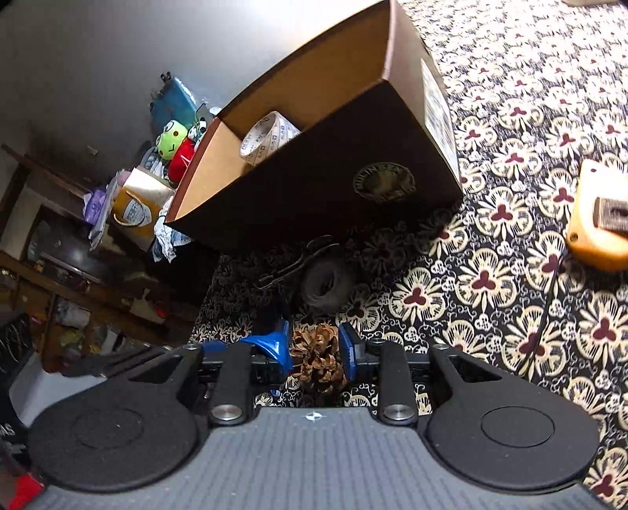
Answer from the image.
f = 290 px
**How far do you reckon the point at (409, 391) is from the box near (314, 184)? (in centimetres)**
~15.0 centimeters

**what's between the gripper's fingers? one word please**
pinecone

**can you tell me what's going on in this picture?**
a gripper with blue-edged fingers is at a pinecone on a black and cream flower-patterned cloth, with an open dark brown box behind it and a pile of clutter off to the left.

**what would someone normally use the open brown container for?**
it's normally used for storing or carrying things.

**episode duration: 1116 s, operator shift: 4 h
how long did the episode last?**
1116 s

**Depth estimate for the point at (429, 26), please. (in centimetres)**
~30.7 centimeters

